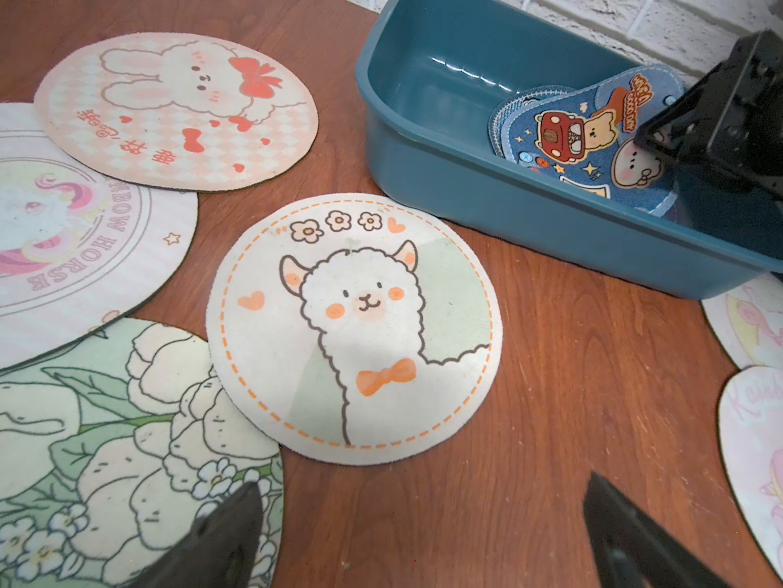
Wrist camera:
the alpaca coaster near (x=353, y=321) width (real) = 17 cm.
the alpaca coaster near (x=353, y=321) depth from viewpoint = 20 cm.
